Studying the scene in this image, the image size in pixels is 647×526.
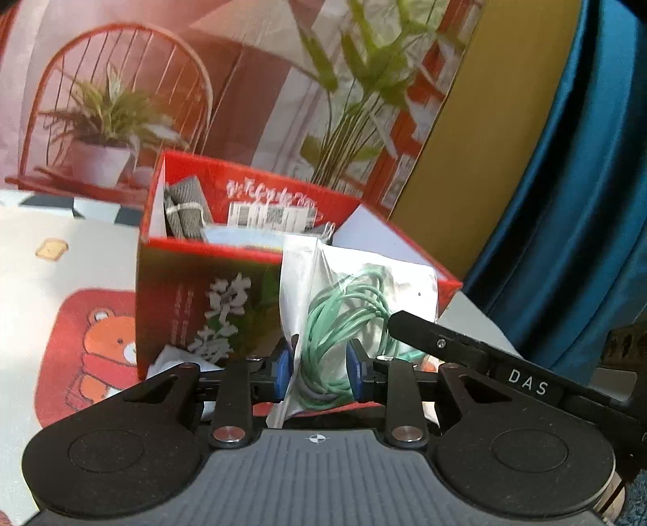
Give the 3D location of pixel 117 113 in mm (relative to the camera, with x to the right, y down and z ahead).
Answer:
(-409, -308, 427)

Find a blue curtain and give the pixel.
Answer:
(586, 182)

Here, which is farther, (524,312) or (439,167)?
(439,167)

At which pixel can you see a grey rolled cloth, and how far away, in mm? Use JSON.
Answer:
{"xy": [184, 211], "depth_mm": 313}

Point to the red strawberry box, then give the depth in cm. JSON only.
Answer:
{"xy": [194, 291], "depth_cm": 17.4}

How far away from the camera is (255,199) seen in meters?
0.394

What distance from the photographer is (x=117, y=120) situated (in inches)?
17.12

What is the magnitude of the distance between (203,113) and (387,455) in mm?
626

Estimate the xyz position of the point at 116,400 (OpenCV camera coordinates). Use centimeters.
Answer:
(-5.6, 3.6, 6.0)

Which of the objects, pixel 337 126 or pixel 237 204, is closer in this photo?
pixel 237 204

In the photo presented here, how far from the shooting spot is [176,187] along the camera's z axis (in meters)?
0.304

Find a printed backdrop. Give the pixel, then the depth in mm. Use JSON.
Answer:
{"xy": [202, 81], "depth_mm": 466}

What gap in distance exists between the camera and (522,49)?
0.538m

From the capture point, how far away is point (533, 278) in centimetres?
54.5

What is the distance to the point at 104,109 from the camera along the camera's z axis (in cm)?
41.0

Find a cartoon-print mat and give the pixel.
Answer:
(61, 283)

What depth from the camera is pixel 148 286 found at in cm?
15.8

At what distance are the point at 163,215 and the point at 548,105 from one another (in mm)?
983

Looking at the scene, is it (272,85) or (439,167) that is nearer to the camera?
(272,85)

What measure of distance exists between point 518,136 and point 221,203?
79.7 cm

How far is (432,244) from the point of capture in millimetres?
826

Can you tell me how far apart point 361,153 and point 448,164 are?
255 mm

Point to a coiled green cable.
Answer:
(344, 320)
